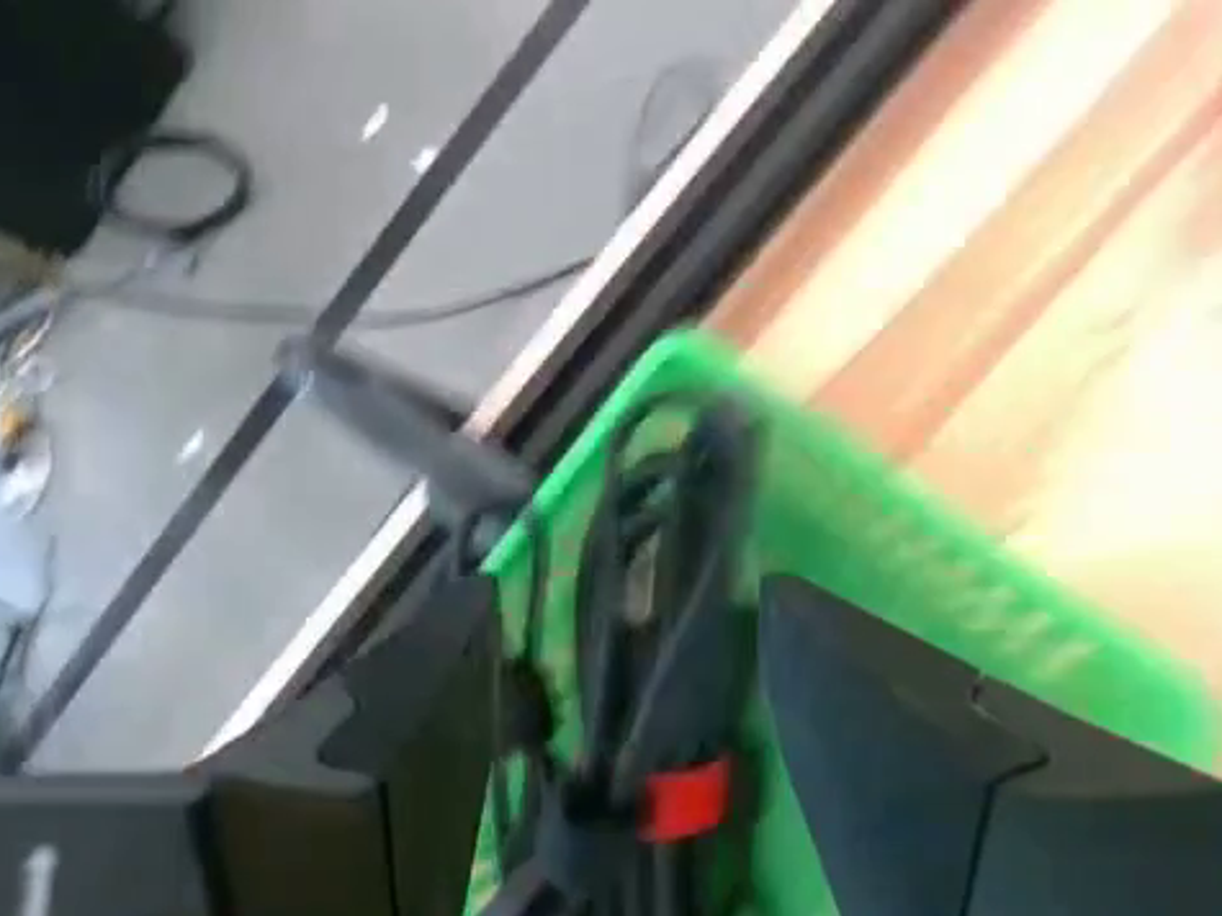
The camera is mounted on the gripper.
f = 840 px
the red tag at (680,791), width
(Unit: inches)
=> That'd be about 0.6in.
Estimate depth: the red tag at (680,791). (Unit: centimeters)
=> That's 15.0cm.
